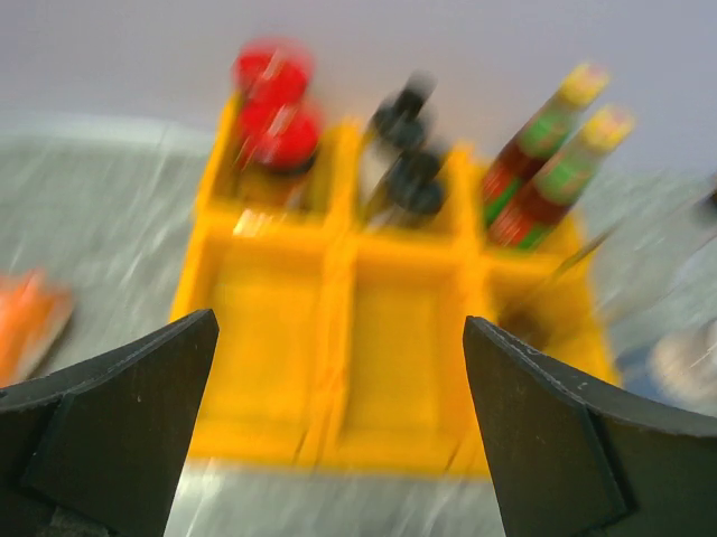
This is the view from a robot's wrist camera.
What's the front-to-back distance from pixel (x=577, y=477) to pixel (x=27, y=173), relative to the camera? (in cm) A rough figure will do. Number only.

36

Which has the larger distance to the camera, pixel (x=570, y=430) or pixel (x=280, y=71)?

pixel (x=280, y=71)

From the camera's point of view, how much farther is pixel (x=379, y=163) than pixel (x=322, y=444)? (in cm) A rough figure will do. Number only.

10

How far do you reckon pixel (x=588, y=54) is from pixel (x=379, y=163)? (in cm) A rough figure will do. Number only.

26

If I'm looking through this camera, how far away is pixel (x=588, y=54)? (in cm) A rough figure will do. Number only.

45

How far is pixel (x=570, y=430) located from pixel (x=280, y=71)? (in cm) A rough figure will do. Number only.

37

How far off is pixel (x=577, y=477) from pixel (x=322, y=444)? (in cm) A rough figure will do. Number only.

27

